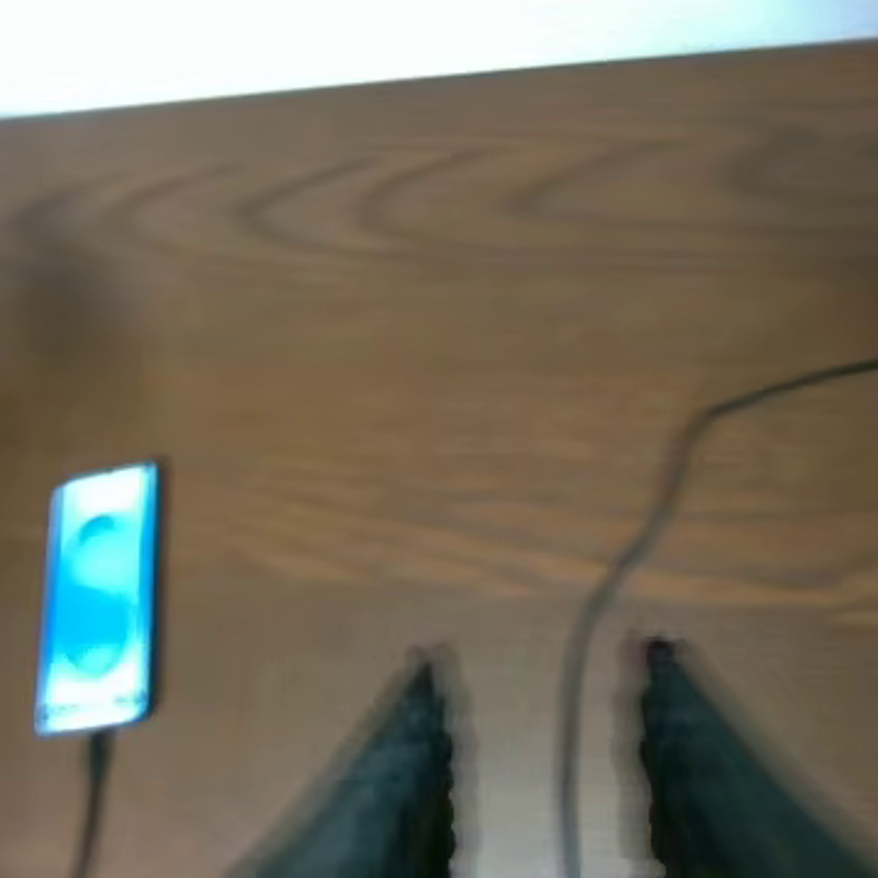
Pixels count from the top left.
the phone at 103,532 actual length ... 6.2 in
